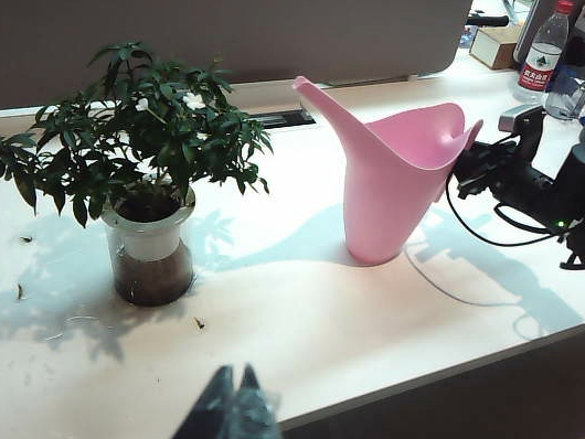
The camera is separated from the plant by 0.47 meters.
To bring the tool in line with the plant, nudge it left.
